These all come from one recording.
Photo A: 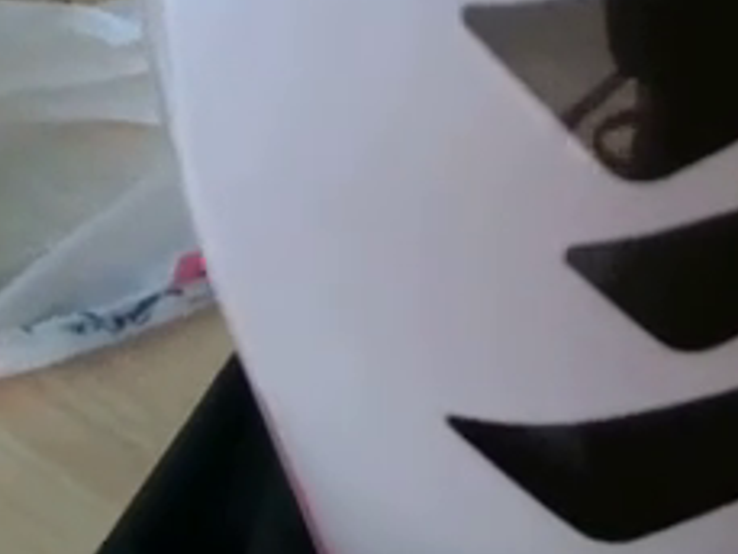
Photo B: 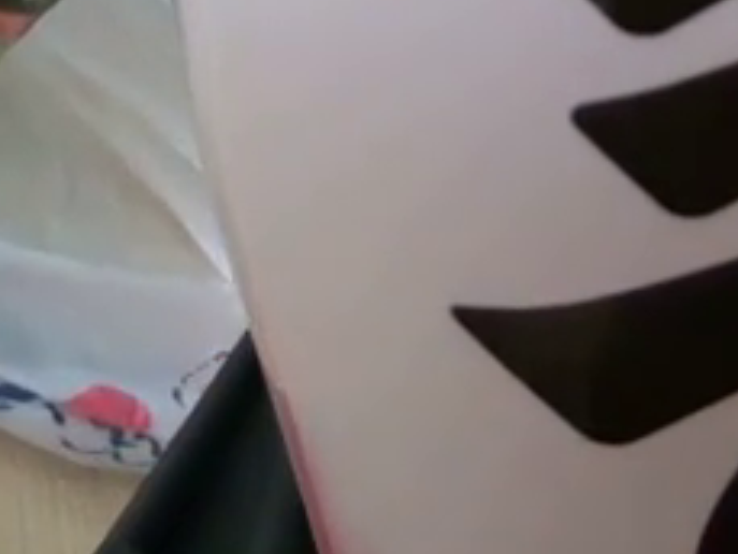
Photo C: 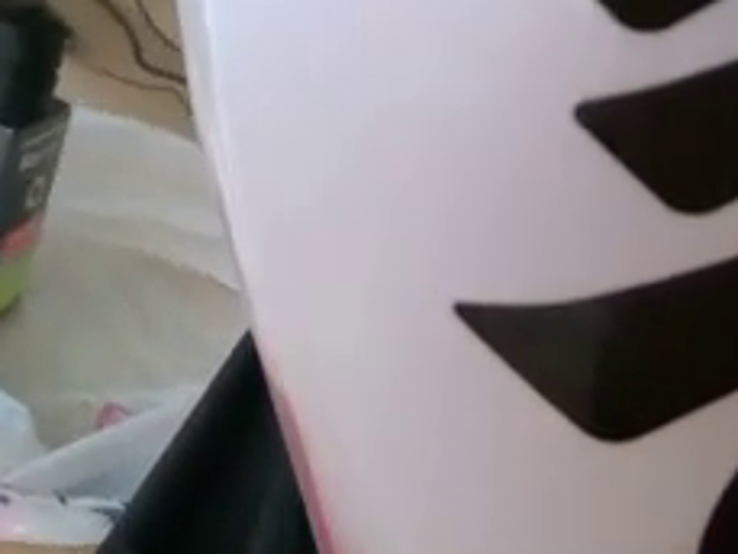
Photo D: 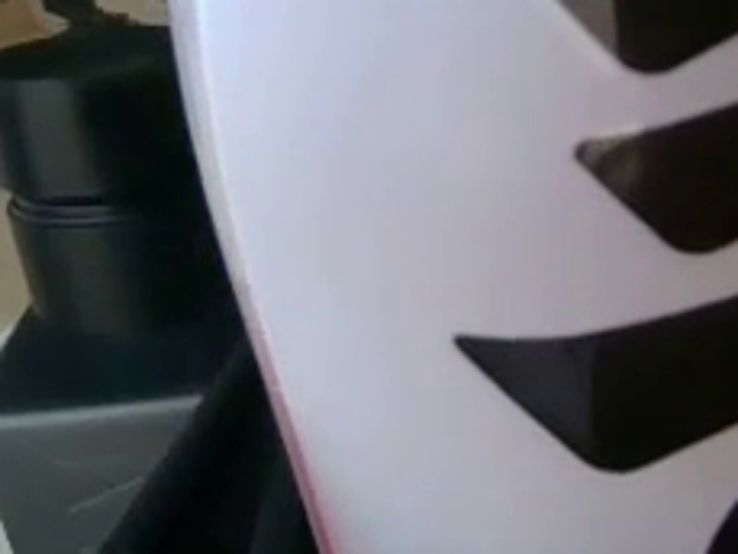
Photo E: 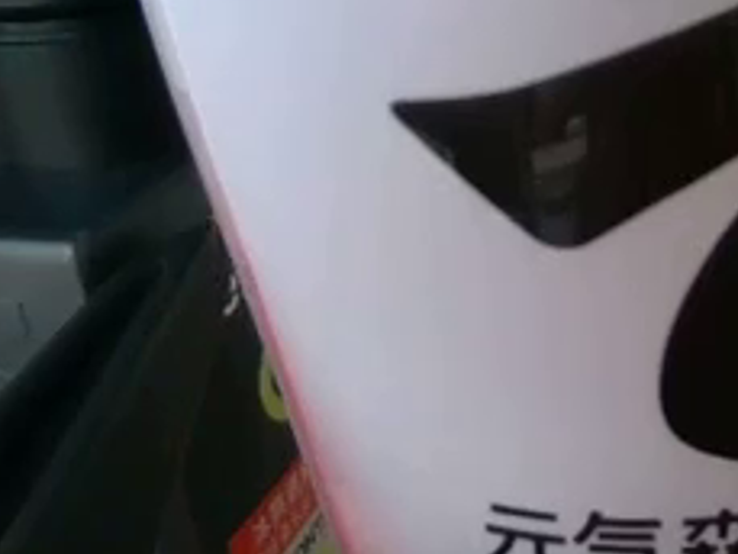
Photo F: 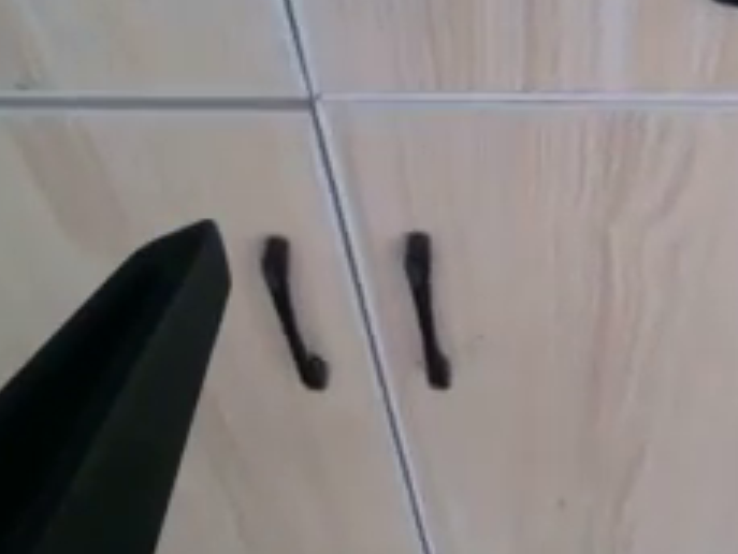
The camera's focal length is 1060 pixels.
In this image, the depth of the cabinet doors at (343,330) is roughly 58.8 centimeters.
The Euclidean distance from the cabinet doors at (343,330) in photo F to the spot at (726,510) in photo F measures 31.3 centimeters.
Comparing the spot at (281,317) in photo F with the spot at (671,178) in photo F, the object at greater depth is the spot at (281,317) in photo F.
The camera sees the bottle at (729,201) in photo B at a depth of 5.3 centimeters.
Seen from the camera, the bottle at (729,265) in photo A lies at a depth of 5.4 centimeters.
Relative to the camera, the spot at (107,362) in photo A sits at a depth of 43.6 centimeters.
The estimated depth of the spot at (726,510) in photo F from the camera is 70.3 centimeters.
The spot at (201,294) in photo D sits 14.1 centimeters from the camera.
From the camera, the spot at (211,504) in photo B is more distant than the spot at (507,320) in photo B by 3.3 centimeters.
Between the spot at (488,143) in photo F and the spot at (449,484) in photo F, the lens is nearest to the spot at (488,143) in photo F.
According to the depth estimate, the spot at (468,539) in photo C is 6.8 centimeters from the camera.
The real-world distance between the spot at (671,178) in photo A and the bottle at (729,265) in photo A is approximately 0.6 centimeters.
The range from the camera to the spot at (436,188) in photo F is 48.8 centimeters.
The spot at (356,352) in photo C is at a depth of 6.5 centimeters.
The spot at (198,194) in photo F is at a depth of 51.8 centimeters.
